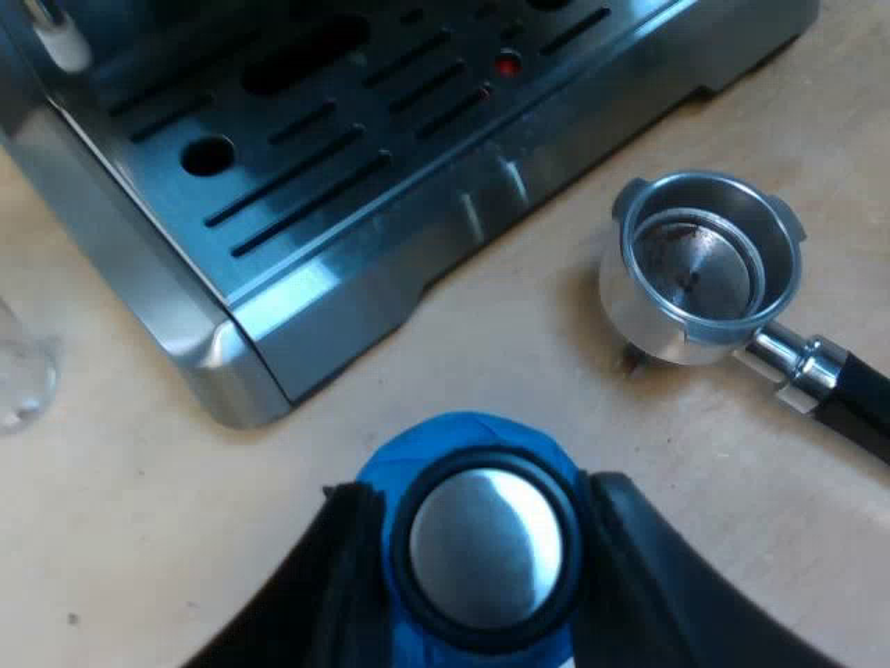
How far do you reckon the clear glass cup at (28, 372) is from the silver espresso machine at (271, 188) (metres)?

0.112 meters

